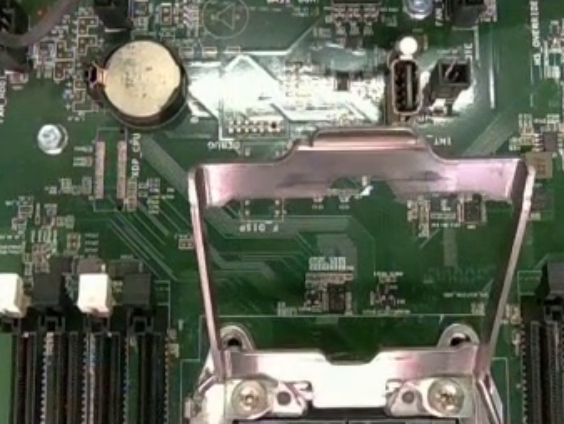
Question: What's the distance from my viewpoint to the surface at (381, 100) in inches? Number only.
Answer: 6.7

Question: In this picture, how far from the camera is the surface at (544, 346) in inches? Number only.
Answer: 6.2

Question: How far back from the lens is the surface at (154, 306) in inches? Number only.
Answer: 6.0

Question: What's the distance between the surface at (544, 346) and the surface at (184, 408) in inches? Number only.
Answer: 3.5

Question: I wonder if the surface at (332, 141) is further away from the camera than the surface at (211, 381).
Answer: no

